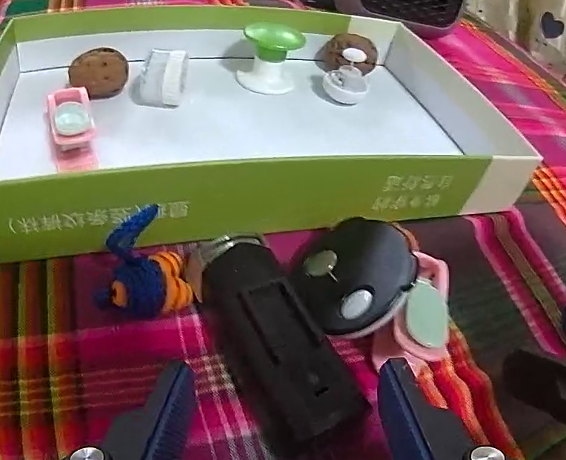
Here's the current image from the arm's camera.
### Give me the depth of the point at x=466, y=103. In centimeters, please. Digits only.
23.0

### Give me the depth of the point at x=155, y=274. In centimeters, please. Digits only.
13.2

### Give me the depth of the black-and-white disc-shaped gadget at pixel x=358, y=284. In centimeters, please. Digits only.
13.3

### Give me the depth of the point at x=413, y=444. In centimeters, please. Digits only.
8.1

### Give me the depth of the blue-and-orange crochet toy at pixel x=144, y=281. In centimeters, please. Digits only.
12.9

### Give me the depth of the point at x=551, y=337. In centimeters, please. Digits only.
16.2

